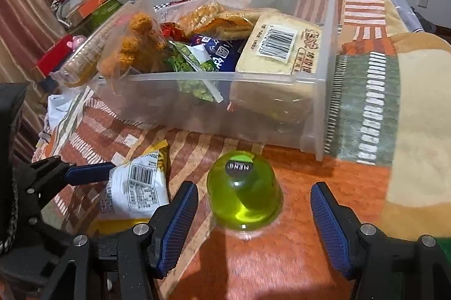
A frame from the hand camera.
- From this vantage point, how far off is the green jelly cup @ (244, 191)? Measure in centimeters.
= 11.8
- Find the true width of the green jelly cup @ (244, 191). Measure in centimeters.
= 4.4
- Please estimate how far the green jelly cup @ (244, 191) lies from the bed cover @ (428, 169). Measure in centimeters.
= 13.6
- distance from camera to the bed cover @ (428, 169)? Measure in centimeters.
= 12.4
